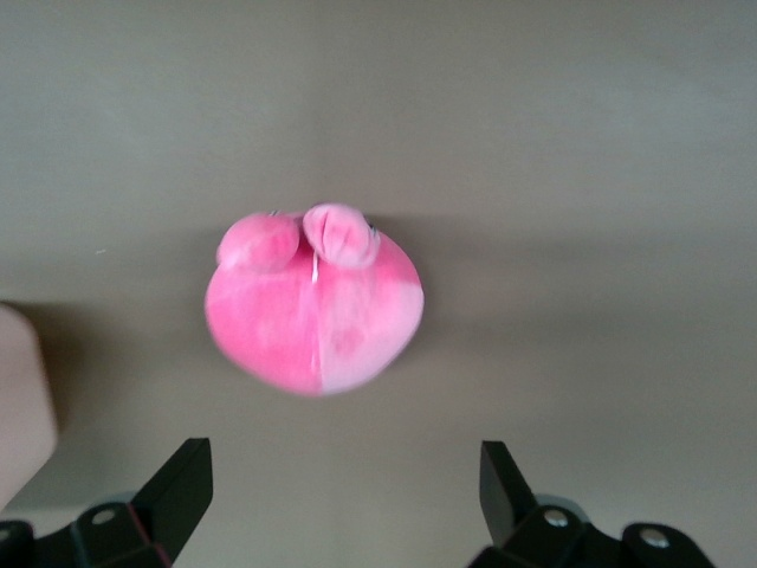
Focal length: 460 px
### Find the distance between the toy located at (314, 298) and the camera. I need it in inches.
Roughly 13.3 inches.

### Estimate how far the toy located at (314, 298) sits to the left or right of the gripper tips. I need it in inches.
Around 1.5 inches left.

### Does pointing the jaws straight at the toy located at (314, 298) require an upward or a downward shift in the gripper camera image?
It has to go up to point at the toy located at (314, 298).

